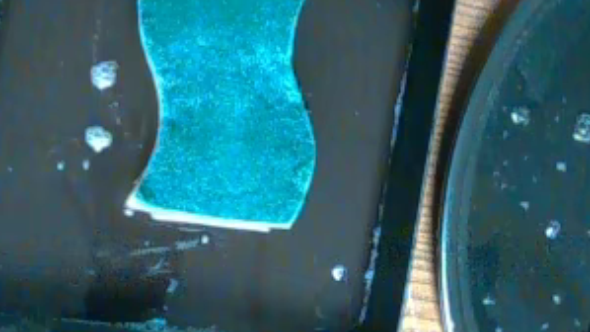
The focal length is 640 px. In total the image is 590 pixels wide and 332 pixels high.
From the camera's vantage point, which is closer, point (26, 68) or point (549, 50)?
point (26, 68)

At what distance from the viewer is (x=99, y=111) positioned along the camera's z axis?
27.1 cm

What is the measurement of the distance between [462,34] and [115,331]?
0.679 ft

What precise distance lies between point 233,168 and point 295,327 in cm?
7.7

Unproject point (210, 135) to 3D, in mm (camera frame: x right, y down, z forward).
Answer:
(-36, -13, 277)

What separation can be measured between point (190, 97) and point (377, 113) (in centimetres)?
8.6

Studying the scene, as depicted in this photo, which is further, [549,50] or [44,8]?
[549,50]

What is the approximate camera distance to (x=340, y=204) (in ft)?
0.969

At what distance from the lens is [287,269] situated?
293 mm

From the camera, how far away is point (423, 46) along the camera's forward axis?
29.0 cm

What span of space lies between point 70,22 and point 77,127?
0.044 meters

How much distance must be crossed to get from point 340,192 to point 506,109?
91 millimetres

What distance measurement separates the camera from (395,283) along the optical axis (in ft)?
0.933

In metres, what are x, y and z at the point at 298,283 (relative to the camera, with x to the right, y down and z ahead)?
(0.002, 0.052, 0.294)

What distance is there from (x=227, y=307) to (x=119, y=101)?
10.1 centimetres

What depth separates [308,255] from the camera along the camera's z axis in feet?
0.965

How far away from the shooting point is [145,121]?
0.275m

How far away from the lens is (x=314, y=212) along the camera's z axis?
0.293 metres

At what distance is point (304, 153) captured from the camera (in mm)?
289

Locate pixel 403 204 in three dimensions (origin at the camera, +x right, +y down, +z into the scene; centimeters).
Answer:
(4.9, 1.7, 28.7)
